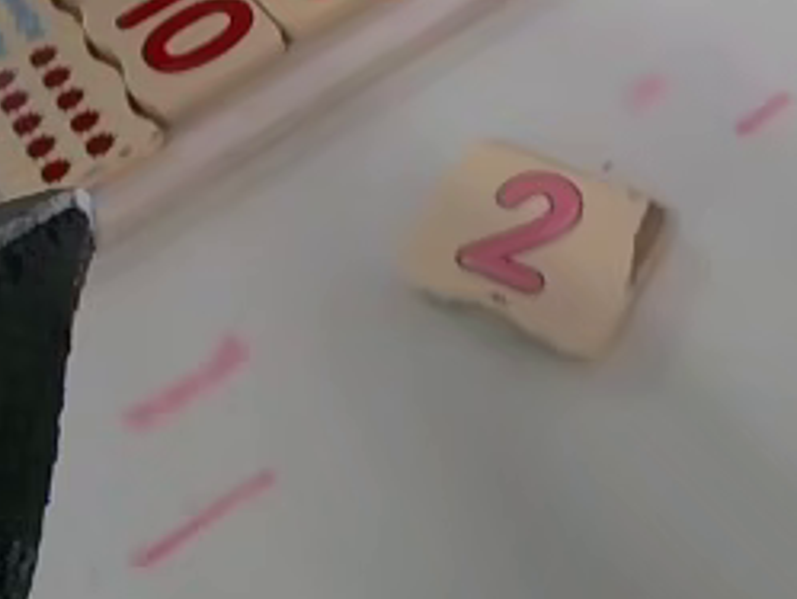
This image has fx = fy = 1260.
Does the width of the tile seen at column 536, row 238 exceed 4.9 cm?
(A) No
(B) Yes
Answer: (A) No
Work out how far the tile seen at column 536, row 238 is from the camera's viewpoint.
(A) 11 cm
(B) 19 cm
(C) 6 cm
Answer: (B) 19 cm
